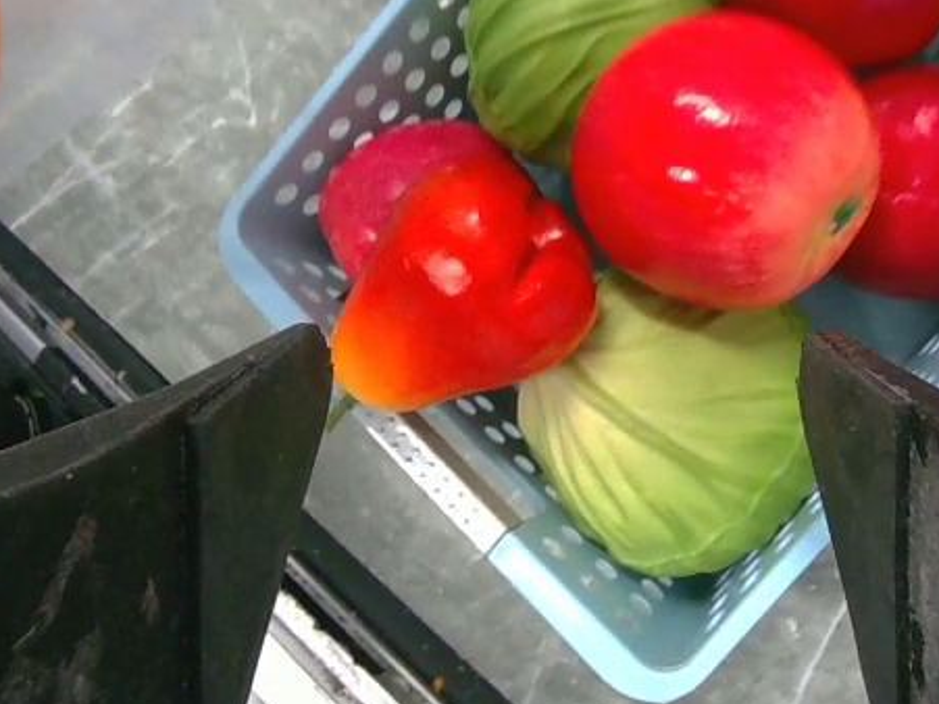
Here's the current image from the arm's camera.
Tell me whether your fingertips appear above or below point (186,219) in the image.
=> In the image, the fingertips are below point (186,219).
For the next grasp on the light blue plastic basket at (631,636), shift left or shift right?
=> Right, as far as I can tell.
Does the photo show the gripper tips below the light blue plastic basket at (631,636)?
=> No.
